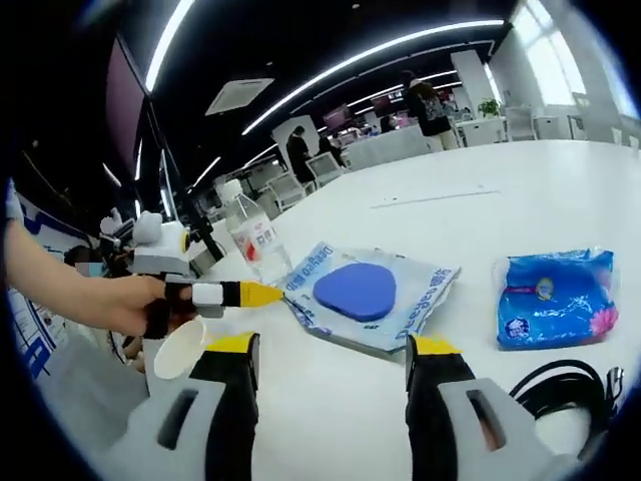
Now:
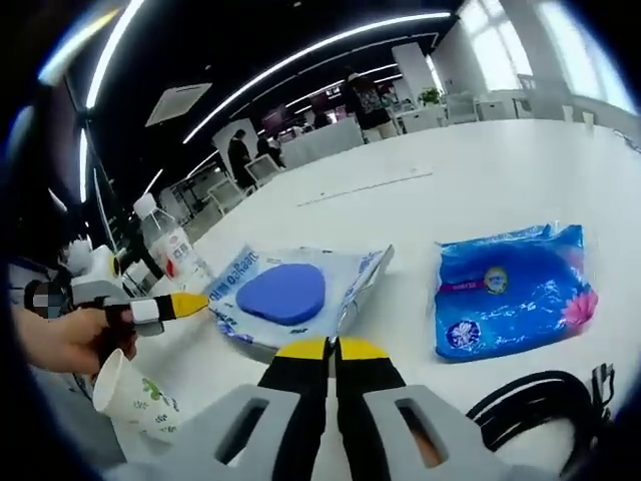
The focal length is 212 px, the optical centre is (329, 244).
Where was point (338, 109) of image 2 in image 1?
[399, 113]
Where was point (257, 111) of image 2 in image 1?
[319, 109]
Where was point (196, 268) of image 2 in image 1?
[276, 255]
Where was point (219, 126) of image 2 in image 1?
[280, 121]
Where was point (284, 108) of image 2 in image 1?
[346, 108]
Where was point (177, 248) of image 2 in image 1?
[261, 234]
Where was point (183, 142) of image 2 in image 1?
[242, 134]
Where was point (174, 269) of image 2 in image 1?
[255, 254]
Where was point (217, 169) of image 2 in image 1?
[275, 162]
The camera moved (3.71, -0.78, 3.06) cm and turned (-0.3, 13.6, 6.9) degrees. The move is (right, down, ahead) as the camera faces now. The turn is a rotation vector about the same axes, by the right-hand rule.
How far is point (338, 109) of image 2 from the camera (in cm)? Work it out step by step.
Same point in image 1: (399, 113)
Lens distortion: too large to triangulate
Estimated depth ≈ 280.6 cm
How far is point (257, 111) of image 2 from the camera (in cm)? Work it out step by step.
Same point in image 1: (319, 109)
Lens distortion: too large to triangulate
Estimated depth ≈ 449.0 cm
